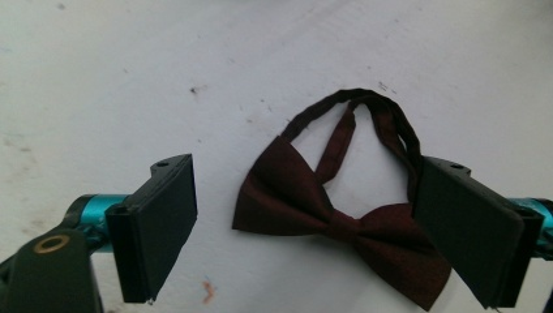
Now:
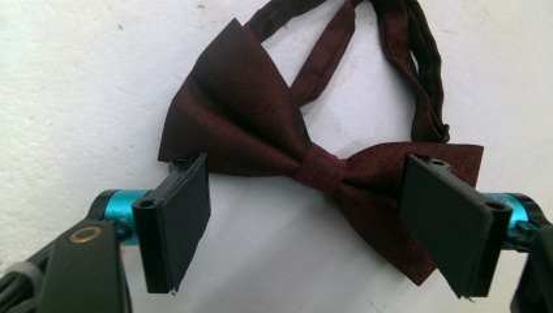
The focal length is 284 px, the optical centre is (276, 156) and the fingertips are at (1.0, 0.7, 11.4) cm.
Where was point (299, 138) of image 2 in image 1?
[325, 208]
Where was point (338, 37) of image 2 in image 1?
[344, 132]
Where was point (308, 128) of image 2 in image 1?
[330, 198]
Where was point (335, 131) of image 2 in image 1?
[350, 198]
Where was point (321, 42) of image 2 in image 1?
[333, 137]
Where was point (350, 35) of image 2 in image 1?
[352, 130]
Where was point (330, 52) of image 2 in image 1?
[340, 144]
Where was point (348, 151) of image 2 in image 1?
[361, 213]
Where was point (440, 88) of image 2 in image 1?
[423, 160]
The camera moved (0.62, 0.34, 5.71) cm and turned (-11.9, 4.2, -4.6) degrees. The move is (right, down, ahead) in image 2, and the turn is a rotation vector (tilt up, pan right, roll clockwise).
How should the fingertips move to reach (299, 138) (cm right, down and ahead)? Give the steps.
Match in image 1: (325, 208)
Lens distortion: small
Without the rotation = (325, 208) rotated by (11.9, -4.2, 4.6) degrees = (301, 151)
Parallax in y = 151 - 138 = 13 px
Pixels from centre = 151 - 156 = -5 px
Depth = (focal length * move down - pixels from centre * move ahead) / parallax = (284 * 0.34 - (-5) * 5.71) / 13 = (96.56 - (-28.55)) / 13 = 125.11 / 13 = 9.6 cm
Right of the camera = (x - centre x) * depth / focal length = (299 - 276) * 9.6 / 284 = 0.8 cm
Down from the camera = (y - centre y) * depth / focal length = (138 - 156) * 9.6 / 284 = -0.6 cm
From the fingertips = (right, down, depth) - fingertips = (0.8, -0.6, 9.6) - (1.0, 0.7, 11.4) = (-0.2, -1.3, -1.8) cm
Between the fingers? maybe
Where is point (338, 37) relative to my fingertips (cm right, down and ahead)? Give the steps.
Match in image 1: (344, 132)
Lens distortion: small
Without the rotation = (344, 132) rotated by (11.9, -4.2, 4.6) degrees = (329, 76)
Parallax in y = 76 - 37 = 39 px
Pixels from centre = 76 - 156 = -80 px
Depth = (focal length * move down - pixels from centre * move ahead) / parallax = (284 * 0.34 - (-80) * 5.71) / 39 = (96.56 - (-456.8)) / 39 = 553.36 / 39 = 14.2 cm
Right of the camera = (x - centre x) * depth / focal length = (338 - 276) * 14.2 / 284 = 3.1 cm
Down from the camera = (y - centre y) * depth / focal length = (37 - 156) * 14.2 / 284 = -6.0 cm
From the fingertips = (right, down, depth) - fingertips = (3.1, -6.0, 14.2) - (1.0, 0.7, 11.4) = (2.1, -6.7, 2.8) cm
Between the fingers? no
